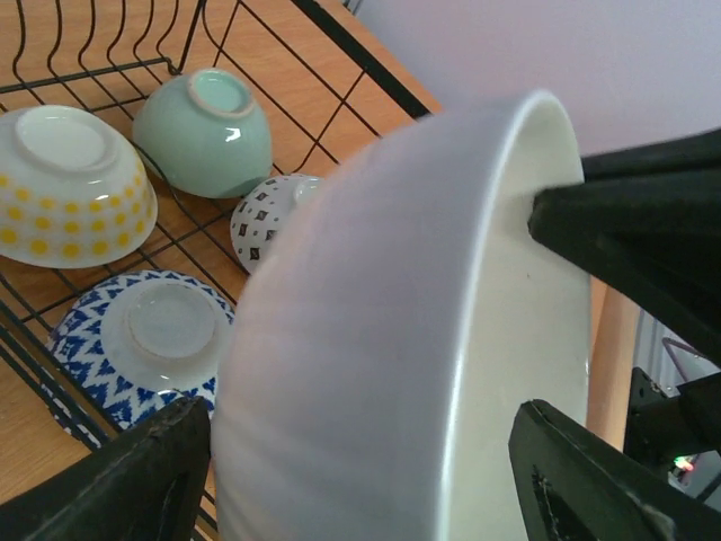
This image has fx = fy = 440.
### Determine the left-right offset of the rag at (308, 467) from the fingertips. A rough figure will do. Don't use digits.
Not found.

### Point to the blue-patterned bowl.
(148, 339)

